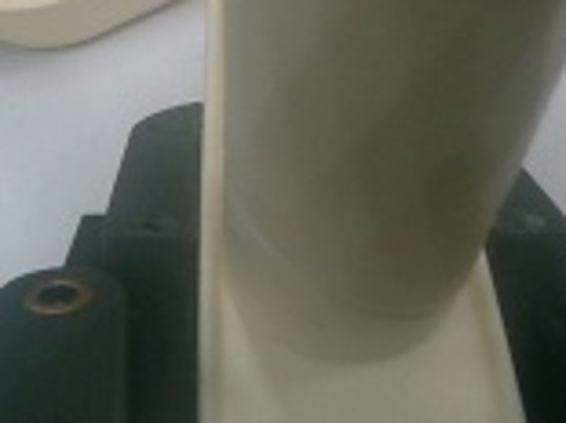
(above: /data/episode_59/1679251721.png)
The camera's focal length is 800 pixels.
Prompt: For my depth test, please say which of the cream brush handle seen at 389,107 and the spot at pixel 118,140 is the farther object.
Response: spot at pixel 118,140

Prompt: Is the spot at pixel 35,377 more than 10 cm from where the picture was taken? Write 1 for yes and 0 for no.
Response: 0

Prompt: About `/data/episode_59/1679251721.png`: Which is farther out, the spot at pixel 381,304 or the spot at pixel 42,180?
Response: spot at pixel 42,180

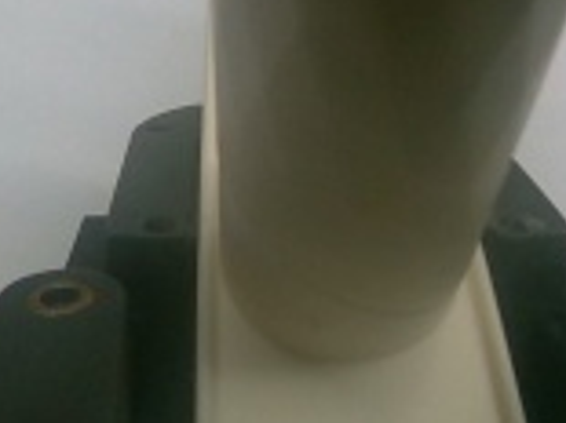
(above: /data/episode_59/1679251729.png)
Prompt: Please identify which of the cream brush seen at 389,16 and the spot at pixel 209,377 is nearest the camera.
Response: cream brush seen at 389,16

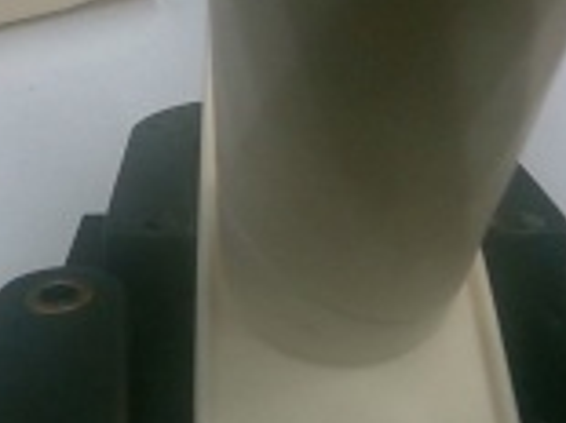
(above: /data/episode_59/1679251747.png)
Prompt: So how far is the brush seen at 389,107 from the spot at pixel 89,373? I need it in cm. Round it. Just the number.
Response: 3

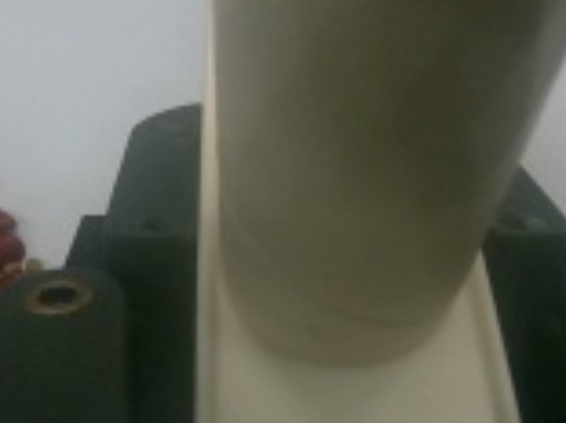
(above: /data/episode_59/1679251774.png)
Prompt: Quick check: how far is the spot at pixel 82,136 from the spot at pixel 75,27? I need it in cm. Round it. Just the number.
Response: 5

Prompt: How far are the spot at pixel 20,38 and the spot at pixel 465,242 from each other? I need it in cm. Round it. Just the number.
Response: 21

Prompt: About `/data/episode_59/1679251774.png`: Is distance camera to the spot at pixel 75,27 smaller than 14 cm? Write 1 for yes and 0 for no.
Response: 0

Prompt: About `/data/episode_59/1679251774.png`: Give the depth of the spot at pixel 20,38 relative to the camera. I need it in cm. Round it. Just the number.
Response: 25

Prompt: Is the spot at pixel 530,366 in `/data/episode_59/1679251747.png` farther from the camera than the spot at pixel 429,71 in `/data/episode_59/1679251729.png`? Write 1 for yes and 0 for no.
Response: 1

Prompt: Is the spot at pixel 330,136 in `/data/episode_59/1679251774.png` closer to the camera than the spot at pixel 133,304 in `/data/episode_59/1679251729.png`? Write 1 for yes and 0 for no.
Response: 1

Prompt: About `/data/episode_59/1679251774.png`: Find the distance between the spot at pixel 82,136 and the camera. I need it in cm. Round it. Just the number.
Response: 22

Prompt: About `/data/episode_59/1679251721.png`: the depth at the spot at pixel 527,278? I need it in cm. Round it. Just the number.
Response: 9

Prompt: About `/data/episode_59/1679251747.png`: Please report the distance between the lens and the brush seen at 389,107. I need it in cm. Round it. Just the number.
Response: 6

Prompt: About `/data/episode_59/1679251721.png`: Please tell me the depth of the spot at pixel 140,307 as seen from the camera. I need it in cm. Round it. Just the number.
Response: 8

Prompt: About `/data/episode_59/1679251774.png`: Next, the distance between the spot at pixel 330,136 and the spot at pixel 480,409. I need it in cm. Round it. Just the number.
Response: 3

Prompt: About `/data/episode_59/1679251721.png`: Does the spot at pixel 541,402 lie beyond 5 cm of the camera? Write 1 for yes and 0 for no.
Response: 1

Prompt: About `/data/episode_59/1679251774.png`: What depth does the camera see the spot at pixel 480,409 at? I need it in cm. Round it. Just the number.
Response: 8

